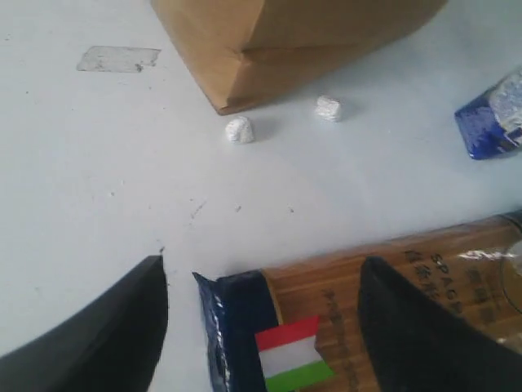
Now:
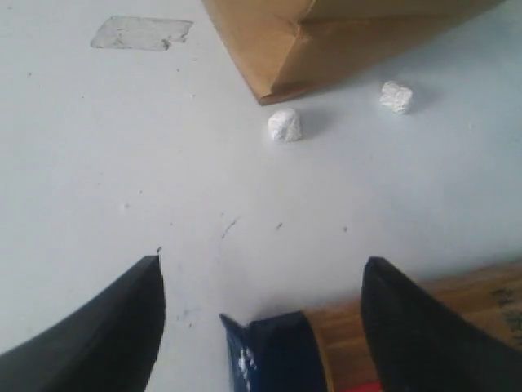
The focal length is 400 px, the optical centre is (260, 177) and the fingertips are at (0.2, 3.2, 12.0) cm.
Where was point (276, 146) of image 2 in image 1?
[233, 147]
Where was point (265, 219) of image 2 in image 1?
[226, 203]
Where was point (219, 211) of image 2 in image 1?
[188, 197]
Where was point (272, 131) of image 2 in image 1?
[229, 134]
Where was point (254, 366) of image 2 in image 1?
[221, 306]
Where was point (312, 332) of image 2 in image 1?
[266, 283]
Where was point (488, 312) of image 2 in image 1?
[404, 266]
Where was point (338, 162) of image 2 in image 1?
[284, 159]
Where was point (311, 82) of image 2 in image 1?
[258, 97]
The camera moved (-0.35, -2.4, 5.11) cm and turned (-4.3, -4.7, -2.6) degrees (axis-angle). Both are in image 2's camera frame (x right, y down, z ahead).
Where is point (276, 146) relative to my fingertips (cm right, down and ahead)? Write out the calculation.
Same point in image 1: (233, 147)
Lens distortion: small
Without the rotation = (233, 147) rotated by (4.3, 4.7, 2.6) degrees = (268, 116)
Parallax in y = 116 - 146 = -30 px
Pixels from centre = 116 - 177 = -61 px
Depth = (focal length * move down - pixels from centre * move ahead) / parallax = (400 * (-2.4) - (-61) * 5.11) / (-30) = (-960 - (-311.71)) / (-30) = -648.29 / (-30) = 21.6 cm
Right of the camera = (x - centre x) * depth / focal length = (276 - 260) * 21.6 / 400 = 0.9 cm
Down from the camera = (y - centre y) * depth / focal length = (146 - 177) * 21.6 / 400 = -1.7 cm
Offset = (right, down, depth) - fingertips = (0.9, -1.7, 21.6) - (0.2, 3.2, 12.0) = (0.7, -4.9, 9.6) cm
Between the fingers? no
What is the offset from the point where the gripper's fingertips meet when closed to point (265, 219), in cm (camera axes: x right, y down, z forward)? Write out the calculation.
Same point in image 1: (226, 203)
Lens distortion: small
Without the rotation = (226, 203) rotated by (4.3, 4.7, 2.6) degrees = (258, 172)
Parallax in y = 172 - 219 = -47 px
Pixels from centre = 172 - 177 = -5 px
Depth = (focal length * move down - pixels from centre * move ahead) / parallax = (400 * (-2.4) - (-5) * 5.11) / (-47) = (-960 - (-25.55)) / (-47) = -934.45 / (-47) = 19.9 cm
Right of the camera = (x - centre x) * depth / focal length = (265 - 260) * 19.9 / 400 = 0.2 cm
Down from the camera = (y - centre y) * depth / focal length = (219 - 177) * 19.9 / 400 = 2.1 cm
Offset = (right, down, depth) - fingertips = (0.2, 2.1, 19.9) - (0.2, 3.2, 12.0) = (0.0, -1.1, 7.9) cm
Between the fingers? no
